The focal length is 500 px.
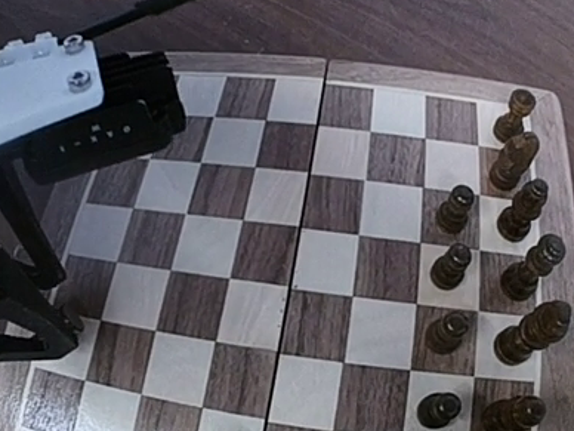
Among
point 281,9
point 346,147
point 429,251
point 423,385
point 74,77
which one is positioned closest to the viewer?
point 74,77

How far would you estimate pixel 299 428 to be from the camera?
0.200 meters

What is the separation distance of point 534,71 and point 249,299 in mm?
250

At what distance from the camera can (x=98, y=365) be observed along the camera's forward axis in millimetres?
218

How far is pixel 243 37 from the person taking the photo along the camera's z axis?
34.0cm

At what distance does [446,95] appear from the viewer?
0.898ft

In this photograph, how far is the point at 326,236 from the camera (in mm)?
239

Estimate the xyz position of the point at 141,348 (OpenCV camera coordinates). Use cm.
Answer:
(-6.8, 6.1, 22.1)

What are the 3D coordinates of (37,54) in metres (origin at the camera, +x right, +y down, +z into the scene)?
(-0.082, -0.054, 0.146)

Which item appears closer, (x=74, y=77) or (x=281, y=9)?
(x=74, y=77)

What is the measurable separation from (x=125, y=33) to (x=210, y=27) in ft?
0.221

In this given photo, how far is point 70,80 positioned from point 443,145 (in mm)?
193

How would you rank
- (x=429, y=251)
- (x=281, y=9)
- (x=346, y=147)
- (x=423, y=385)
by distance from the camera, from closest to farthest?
(x=423, y=385) < (x=429, y=251) < (x=346, y=147) < (x=281, y=9)

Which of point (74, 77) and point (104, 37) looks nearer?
point (74, 77)

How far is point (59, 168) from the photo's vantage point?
0.145 meters

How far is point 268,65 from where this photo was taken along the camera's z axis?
291mm

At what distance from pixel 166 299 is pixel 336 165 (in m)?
0.108

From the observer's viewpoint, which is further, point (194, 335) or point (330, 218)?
point (330, 218)

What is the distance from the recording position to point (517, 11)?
341 mm

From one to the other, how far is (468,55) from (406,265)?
0.176 metres

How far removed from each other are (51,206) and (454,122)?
22.9 cm

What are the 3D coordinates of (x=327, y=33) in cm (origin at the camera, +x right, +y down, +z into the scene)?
(2.9, -12.7, 33.6)

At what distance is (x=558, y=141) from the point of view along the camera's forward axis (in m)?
0.257
